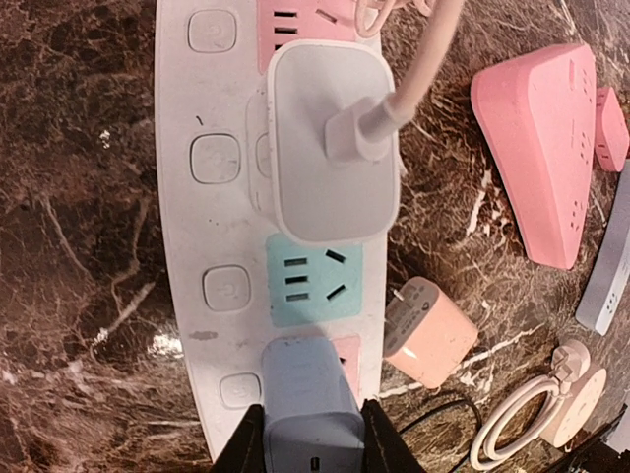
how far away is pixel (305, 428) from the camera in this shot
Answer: 7.5cm
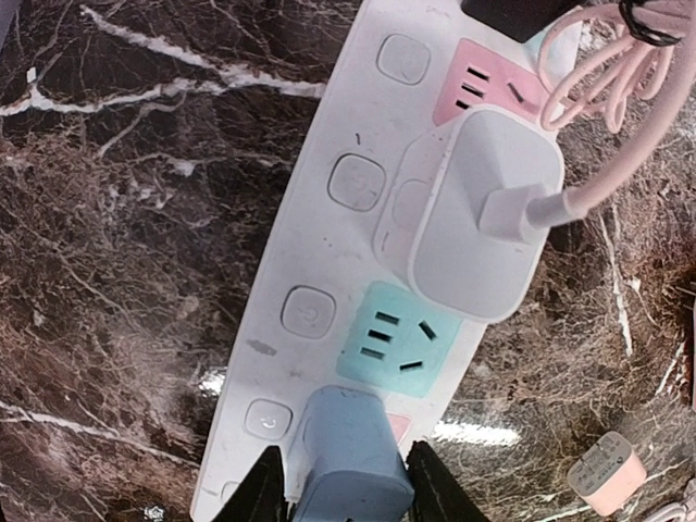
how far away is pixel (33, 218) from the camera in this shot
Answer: 12.9cm
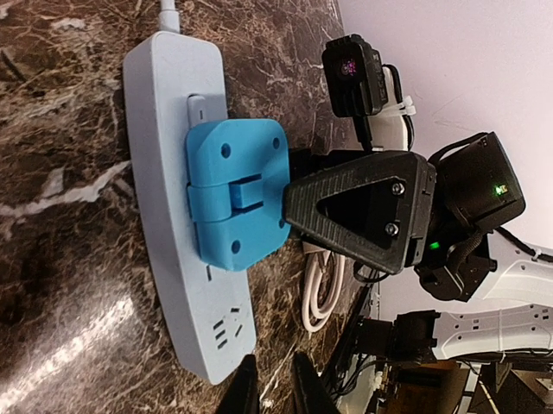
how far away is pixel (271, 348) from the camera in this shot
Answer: 23.9cm
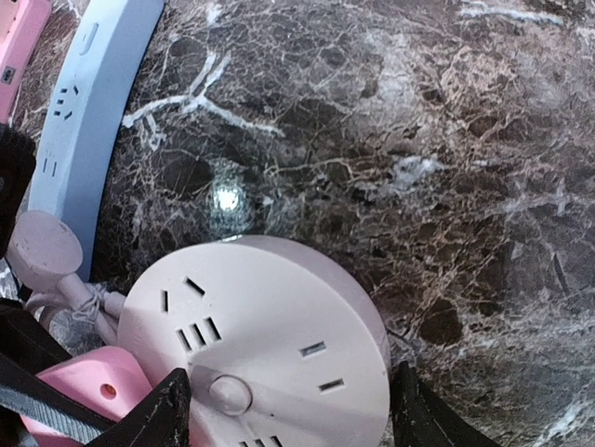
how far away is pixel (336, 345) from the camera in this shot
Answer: 8.3cm
